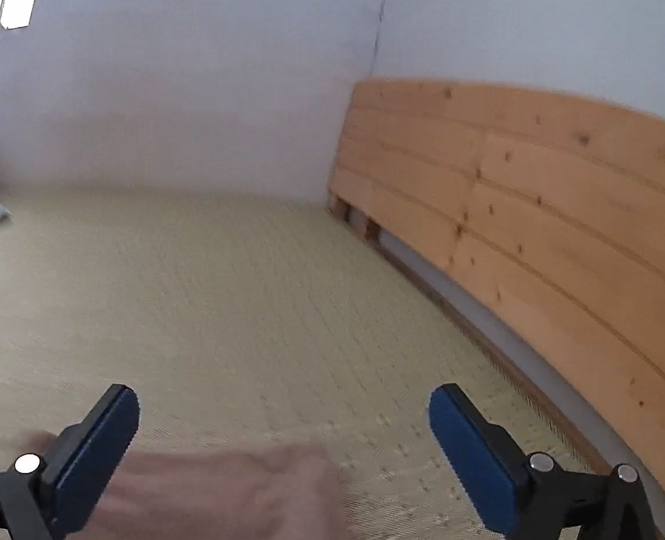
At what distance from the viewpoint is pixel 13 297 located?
1.281 feet

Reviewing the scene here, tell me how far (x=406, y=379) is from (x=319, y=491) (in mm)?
236

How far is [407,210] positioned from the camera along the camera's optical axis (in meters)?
0.821

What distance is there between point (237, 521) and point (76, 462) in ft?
0.832

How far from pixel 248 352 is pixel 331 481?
21.5cm

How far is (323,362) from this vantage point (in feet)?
1.586

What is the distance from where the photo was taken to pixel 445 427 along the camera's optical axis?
4.05 inches

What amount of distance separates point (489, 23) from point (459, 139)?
0.337 m

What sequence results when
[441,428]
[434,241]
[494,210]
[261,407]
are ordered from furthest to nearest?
[434,241]
[494,210]
[261,407]
[441,428]

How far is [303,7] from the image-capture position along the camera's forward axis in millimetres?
928

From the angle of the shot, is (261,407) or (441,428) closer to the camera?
(441,428)

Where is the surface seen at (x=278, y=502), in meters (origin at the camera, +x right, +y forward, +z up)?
(-0.043, 0.275, -0.213)

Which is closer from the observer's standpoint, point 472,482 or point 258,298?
point 472,482

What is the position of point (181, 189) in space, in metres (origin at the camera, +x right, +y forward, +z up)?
(-0.476, 1.045, 0.262)

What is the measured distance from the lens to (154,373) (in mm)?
373

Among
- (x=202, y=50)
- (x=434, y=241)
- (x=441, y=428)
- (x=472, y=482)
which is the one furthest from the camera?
(x=202, y=50)

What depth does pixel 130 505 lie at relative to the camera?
0.719ft

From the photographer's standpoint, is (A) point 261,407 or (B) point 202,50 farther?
(B) point 202,50

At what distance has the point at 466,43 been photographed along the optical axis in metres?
0.710

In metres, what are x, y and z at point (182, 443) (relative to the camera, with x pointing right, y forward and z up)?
(-0.145, 0.301, -0.173)

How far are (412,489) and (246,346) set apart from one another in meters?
0.286

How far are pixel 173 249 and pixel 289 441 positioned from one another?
494 millimetres

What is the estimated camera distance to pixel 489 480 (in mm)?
73
